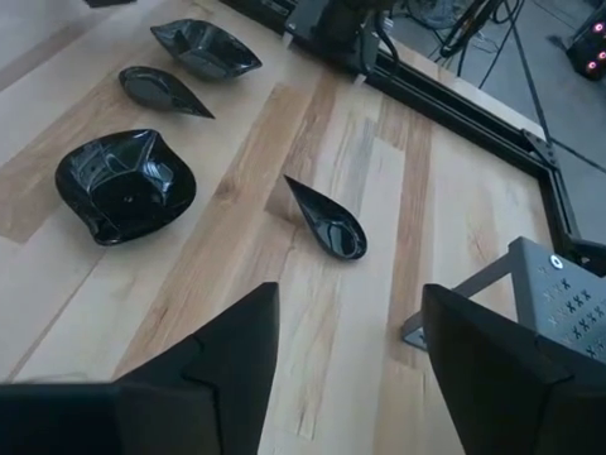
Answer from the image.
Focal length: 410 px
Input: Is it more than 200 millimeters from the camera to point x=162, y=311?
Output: yes
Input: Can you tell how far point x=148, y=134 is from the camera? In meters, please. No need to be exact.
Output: The camera sees point x=148, y=134 at a depth of 0.32 meters.
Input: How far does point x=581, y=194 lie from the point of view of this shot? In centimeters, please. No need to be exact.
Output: In camera coordinates, point x=581, y=194 has a depth of 287 centimeters.
